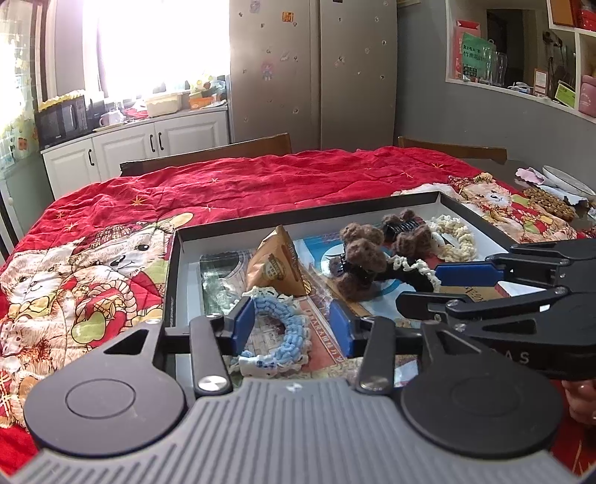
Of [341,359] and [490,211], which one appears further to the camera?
[490,211]

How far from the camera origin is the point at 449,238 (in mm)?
285

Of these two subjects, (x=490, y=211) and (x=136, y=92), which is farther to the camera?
(x=136, y=92)

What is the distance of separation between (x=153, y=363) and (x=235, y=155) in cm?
70.3

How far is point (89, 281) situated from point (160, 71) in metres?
2.051

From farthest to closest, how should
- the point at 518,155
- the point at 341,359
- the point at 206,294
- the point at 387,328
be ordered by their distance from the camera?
the point at 518,155, the point at 206,294, the point at 341,359, the point at 387,328

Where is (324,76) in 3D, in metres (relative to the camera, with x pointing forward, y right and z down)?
(1.229, 0.146, -0.809)

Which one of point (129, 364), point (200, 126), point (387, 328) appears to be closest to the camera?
point (129, 364)

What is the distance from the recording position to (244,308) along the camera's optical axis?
128 mm

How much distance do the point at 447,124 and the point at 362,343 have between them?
140.0cm

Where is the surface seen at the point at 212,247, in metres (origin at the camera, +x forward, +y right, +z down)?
(0.260, -0.080, 0.010)

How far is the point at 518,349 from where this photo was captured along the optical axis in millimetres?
81

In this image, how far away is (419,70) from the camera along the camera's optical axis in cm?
119.8

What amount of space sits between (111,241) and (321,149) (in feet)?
4.171

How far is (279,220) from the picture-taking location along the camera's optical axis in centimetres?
27.6

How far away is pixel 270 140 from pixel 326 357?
634mm

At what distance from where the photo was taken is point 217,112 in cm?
151.4

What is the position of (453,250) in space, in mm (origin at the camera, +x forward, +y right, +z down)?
(244, 158, 14)

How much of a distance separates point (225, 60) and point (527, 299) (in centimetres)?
149.2

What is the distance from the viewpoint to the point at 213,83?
156.4cm

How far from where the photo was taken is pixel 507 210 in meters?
0.365

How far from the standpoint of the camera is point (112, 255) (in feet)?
0.900

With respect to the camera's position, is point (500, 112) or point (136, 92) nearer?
point (500, 112)
